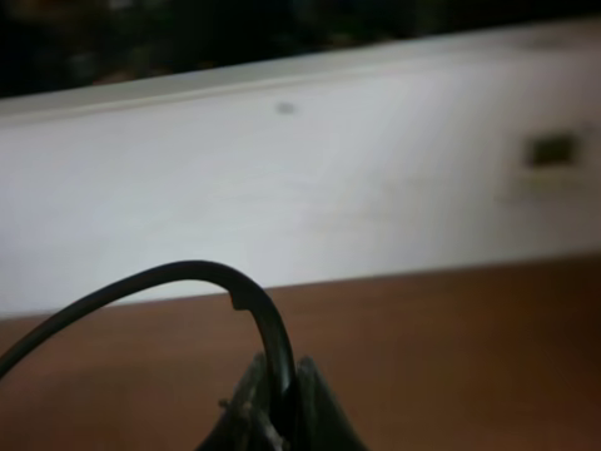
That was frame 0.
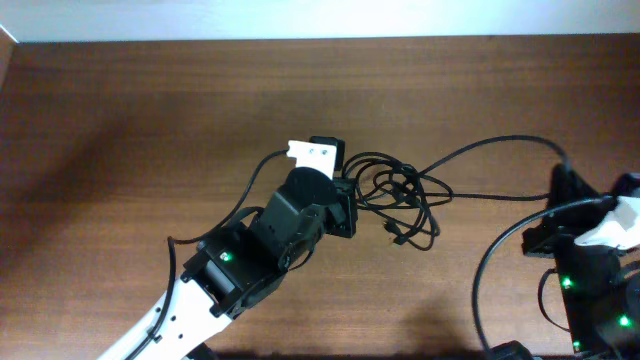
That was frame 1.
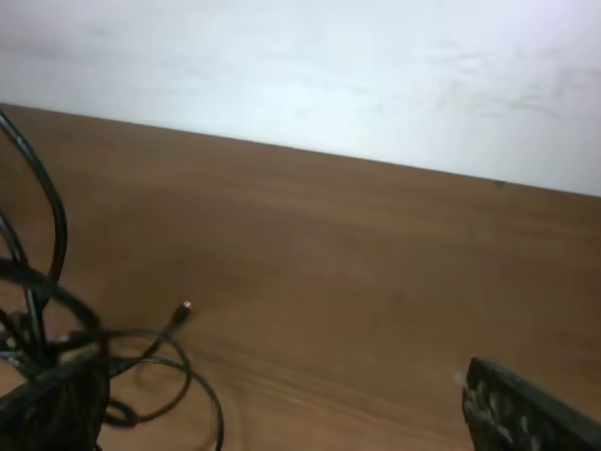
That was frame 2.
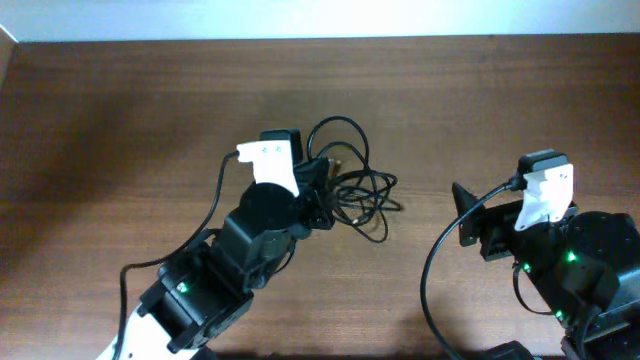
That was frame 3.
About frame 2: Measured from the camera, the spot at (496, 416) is 8.2 centimetres away.
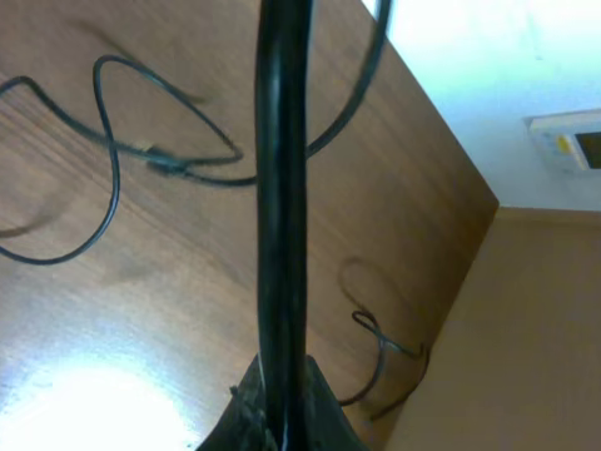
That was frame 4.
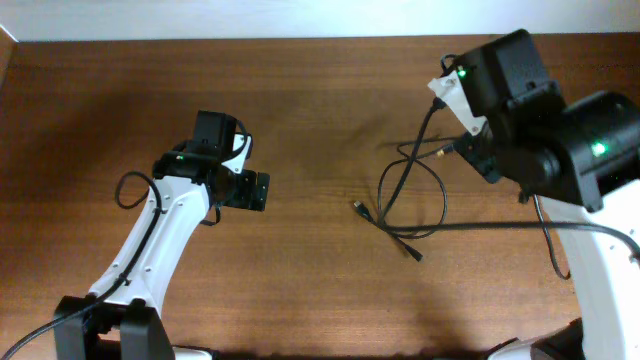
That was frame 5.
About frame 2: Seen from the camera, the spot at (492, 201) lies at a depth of 63.8 centimetres.
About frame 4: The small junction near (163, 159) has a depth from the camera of 44.1 centimetres.
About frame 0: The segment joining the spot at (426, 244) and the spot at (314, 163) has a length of 26.4 centimetres.
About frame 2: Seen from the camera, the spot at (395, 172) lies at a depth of 68.1 centimetres.
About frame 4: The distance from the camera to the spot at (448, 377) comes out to 71.8 centimetres.
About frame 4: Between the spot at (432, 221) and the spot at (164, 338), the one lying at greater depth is the spot at (432, 221).
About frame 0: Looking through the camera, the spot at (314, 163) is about 65.7 centimetres away.
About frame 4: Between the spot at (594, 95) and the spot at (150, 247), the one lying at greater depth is the spot at (594, 95).
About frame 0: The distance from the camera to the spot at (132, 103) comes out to 59.3 centimetres.
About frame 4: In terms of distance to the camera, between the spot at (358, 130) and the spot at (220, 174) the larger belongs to the spot at (358, 130).
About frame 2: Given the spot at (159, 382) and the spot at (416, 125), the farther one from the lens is the spot at (416, 125).
